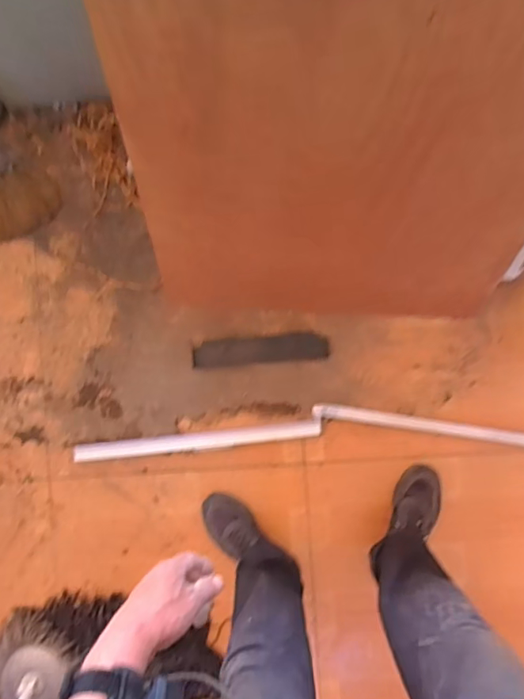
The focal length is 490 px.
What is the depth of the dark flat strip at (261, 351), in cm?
111.8
